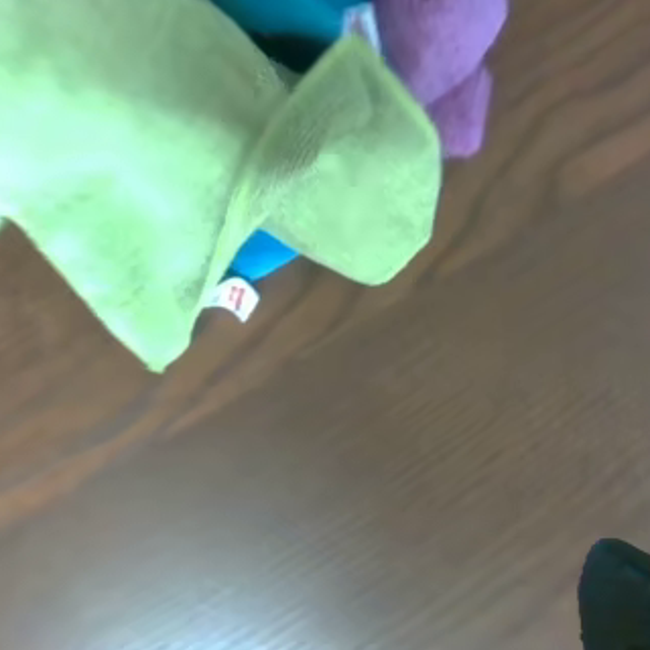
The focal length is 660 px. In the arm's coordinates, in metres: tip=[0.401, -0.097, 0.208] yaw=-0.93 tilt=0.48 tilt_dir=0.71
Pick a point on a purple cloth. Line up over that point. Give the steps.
Purple cloth: pixel (441, 25)
Spot straight below the gripper: (268, 450)
Error right in the picture ≈ 0.064 m
Error up in the picture ≈ 0.163 m
Picture right, in the arm's axes = (cos(yaw), sin(yaw)) = (cos(-0.93), sin(-0.93)) = (0.598, -0.802)
Picture up, in the arm's axes = (-sin(yaw), cos(yaw)) = (0.802, 0.598)
Move = error right × picture right + error up × picture up = 0.064 × (0.598, -0.802) + 0.163 × (0.802, 0.598) = (0.169, 0.046) m
Goal = tip + move = (0.401, -0.097) + (0.169, 0.046) = (0.570, -0.051) m
Distance to move = √(0.169² + 0.046²) = 0.175 m
Lined up before the move (within 0.02 m)? 0.175 ≥ 0.02, so no
